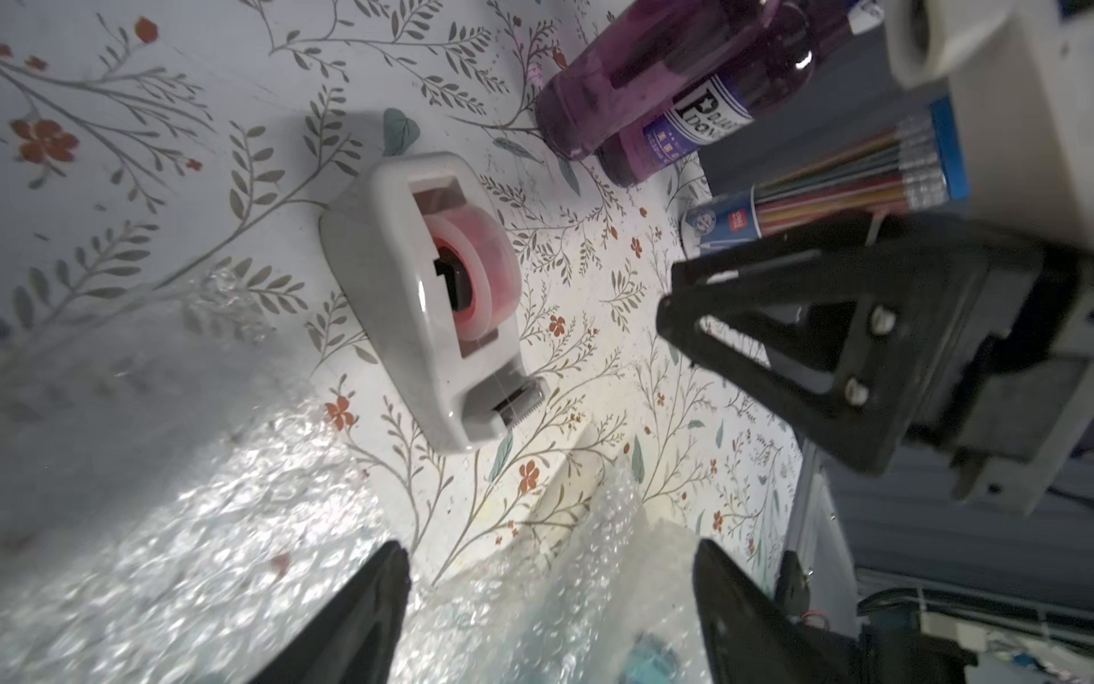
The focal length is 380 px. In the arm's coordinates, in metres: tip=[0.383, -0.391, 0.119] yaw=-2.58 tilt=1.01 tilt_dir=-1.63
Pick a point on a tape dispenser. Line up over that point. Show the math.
Tape dispenser: at (425, 297)
Spot straight below the gripper: (392, 519)
Offset right in the image ≈ -0.015 m, after correcting for the viewing angle (in raw pixels, the point is right of the landing spot)
Offset up in the image ≈ 0.076 m
Image right, in the arm's axes = (cos(yaw), sin(yaw)) = (cos(-2.58), sin(-2.58)) = (-0.846, -0.533)
Image up, in the arm's axes = (-sin(yaw), cos(yaw)) = (0.533, -0.846)
Move = offset right * image right + offset up * image up = -0.015 * (-0.846, -0.533) + 0.076 * (0.533, -0.846) = (0.053, -0.056) m
Target = tip + move = (0.383, -0.391) + (0.053, -0.056) = (0.436, -0.447) m
Distance to move = sqrt(0.053^2 + (-0.056)^2) = 0.077 m
Lined up already (within 0.02 m)? 0.077 >= 0.02, so no
